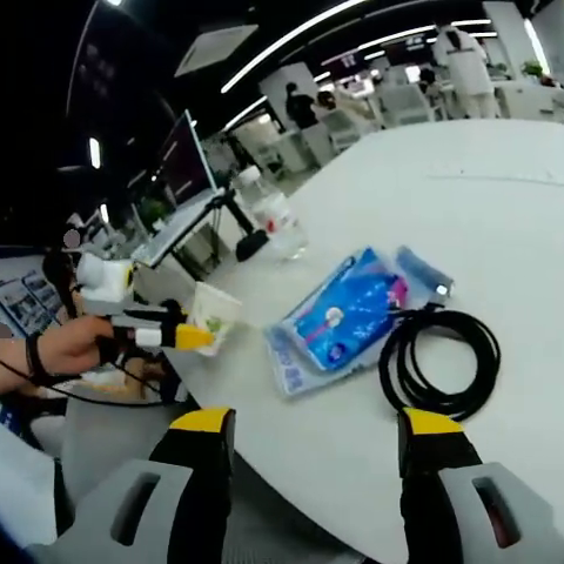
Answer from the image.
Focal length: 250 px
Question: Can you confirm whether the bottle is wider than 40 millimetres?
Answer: yes

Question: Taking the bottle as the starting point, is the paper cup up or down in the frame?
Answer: down

